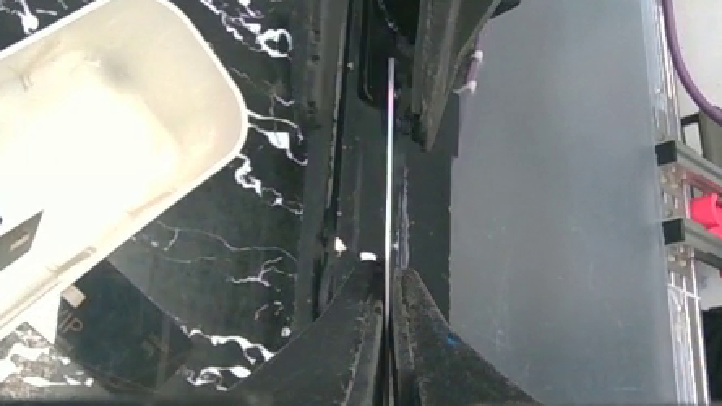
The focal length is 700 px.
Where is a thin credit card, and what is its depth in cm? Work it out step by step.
Position in the image: (124, 338)
Endpoints: (65, 289), (168, 379)
Span in pixels = sqrt((168 - 65)**2 + (379 - 289)**2) = 137 px
Real span ~ 7.7 cm
Distance = focal length * real span / span in pixels = 700 * 7.7 / 137 = 39.3 cm
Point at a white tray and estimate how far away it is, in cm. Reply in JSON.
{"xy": [91, 122], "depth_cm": 41.2}
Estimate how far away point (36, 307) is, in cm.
36.9
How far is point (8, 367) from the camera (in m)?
0.353
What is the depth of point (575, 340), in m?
0.696
